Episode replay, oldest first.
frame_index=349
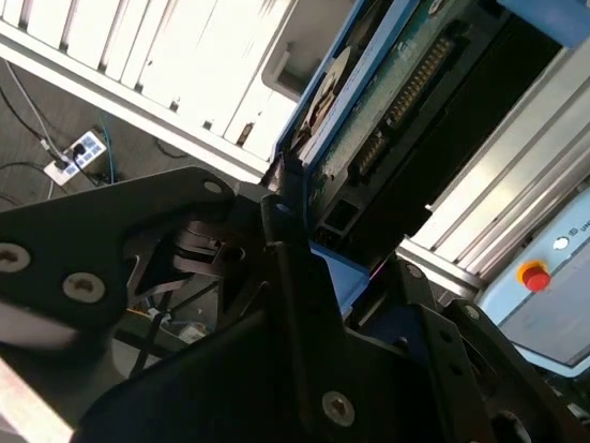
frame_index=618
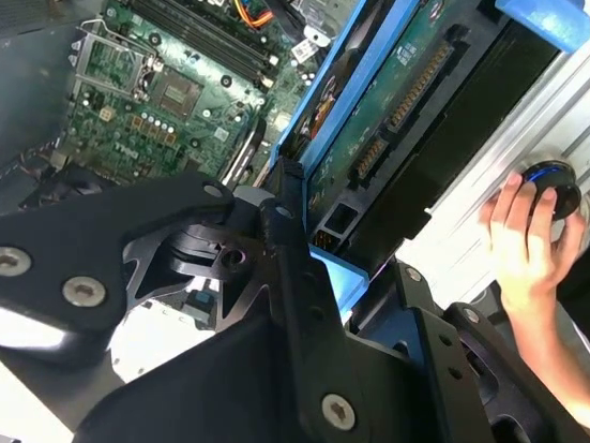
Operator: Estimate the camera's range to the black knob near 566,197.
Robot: 431 millimeters
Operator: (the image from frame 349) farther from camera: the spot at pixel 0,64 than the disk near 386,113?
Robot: yep
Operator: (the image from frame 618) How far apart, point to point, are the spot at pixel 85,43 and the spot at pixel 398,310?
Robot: 392 millimeters
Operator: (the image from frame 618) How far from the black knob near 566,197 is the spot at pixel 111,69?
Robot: 472 millimeters
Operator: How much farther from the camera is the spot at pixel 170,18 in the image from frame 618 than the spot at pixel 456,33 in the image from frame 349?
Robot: 284 millimeters
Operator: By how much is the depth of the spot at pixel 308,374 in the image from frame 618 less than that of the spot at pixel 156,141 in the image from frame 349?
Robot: 1301 millimeters
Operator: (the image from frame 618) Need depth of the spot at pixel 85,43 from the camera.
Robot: 383 millimeters
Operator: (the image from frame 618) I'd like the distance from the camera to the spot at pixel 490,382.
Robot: 104 millimeters
